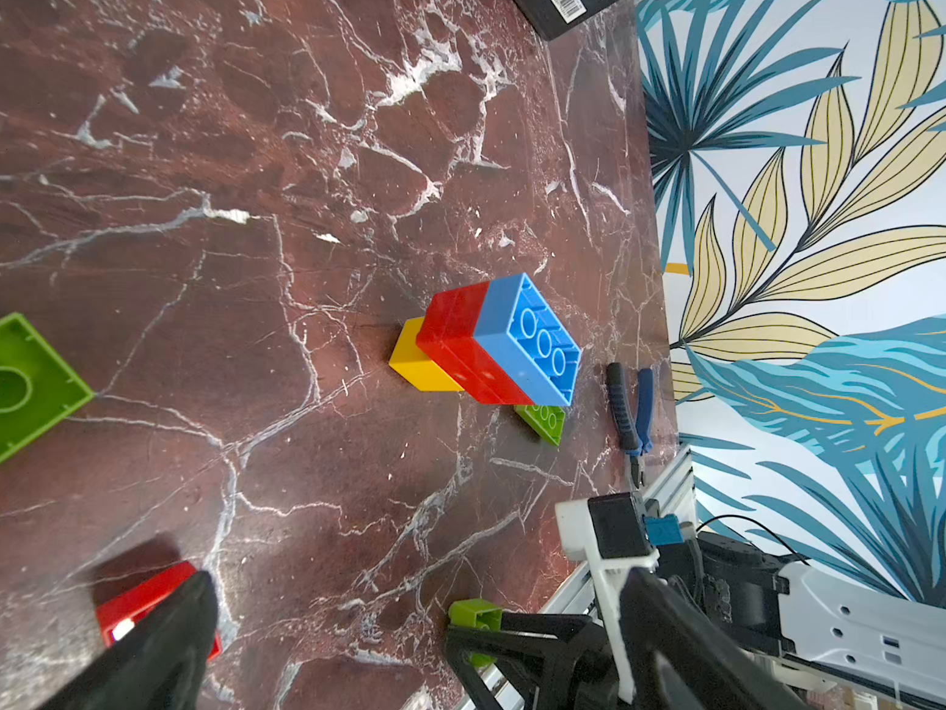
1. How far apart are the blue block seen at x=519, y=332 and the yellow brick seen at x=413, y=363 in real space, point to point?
7.4 centimeters.
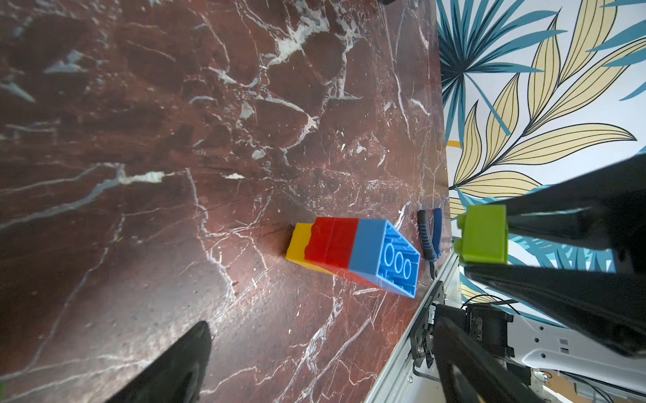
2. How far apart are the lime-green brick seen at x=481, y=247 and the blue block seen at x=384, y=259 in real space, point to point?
5.3 centimeters.
